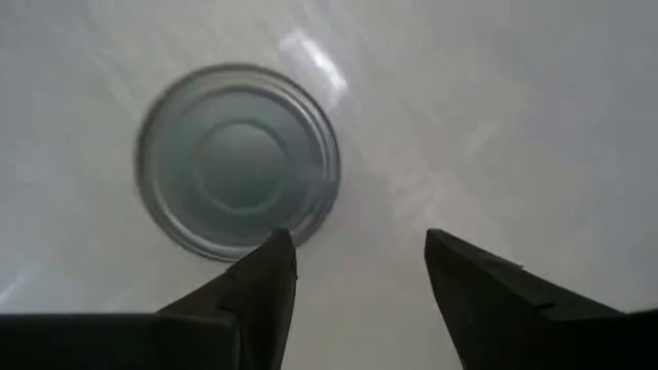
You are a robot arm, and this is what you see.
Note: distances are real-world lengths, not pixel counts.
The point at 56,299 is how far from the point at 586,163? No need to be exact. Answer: Approximately 308 millimetres.
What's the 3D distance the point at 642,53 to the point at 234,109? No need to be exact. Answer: Approximately 242 millimetres.
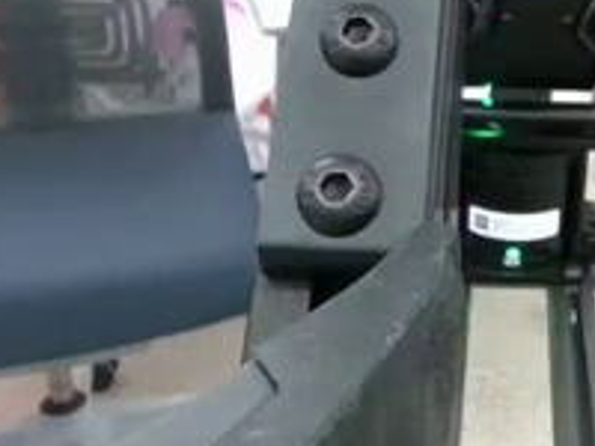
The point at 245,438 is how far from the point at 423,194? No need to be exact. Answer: Approximately 54 millimetres.
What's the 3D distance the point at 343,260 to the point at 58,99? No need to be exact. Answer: Approximately 1173 millimetres.
